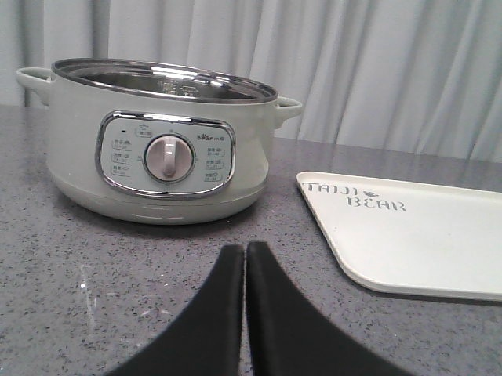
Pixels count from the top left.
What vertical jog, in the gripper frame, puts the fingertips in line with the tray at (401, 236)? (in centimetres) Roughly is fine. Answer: For the arm to point straight at the tray at (401, 236), its up/down shift in gripper coordinates is 15 cm down.
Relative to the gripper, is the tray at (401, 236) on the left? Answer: no
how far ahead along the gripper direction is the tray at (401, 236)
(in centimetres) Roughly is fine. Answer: Counting only the direction the gripper points, the tray at (401, 236) is ahead of the jaw tips by 27 cm.
